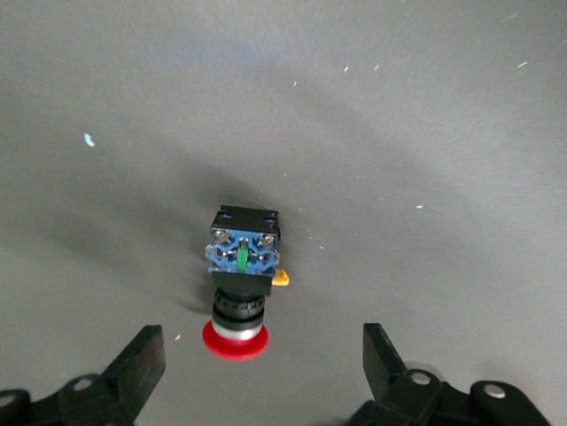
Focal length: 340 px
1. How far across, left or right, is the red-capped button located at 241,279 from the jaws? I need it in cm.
Left 1.3 centimeters.
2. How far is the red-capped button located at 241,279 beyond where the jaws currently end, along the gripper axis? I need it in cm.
1.5 centimeters.
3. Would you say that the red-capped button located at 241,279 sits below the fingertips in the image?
No.
